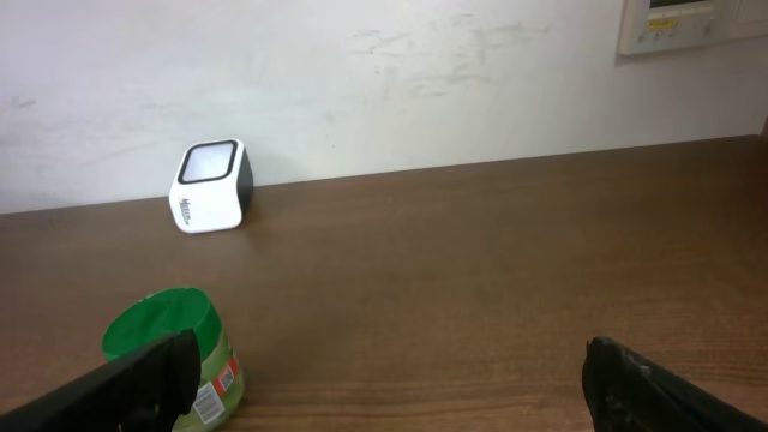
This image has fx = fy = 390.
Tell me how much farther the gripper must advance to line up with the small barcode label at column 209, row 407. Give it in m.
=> 0.106 metres
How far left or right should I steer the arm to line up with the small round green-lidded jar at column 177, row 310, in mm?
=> left: 136 millimetres
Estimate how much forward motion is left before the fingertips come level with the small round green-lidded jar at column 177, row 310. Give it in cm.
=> 13.5 centimetres
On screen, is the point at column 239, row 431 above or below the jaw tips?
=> below
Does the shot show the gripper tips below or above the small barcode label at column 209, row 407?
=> above
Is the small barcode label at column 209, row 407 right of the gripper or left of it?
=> left
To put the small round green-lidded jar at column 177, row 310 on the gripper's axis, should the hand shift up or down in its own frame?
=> down
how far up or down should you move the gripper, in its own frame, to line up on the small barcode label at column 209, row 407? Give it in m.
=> down: 0.150 metres
